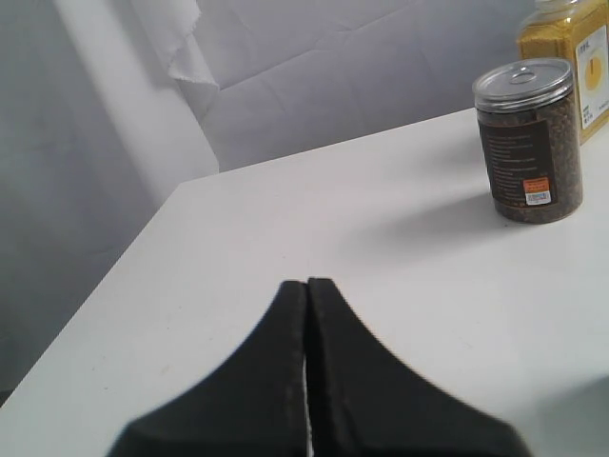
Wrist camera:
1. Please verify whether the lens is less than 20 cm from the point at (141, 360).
no
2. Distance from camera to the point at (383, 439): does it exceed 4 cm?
yes
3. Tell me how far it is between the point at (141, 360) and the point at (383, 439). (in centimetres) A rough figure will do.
approx 42 cm
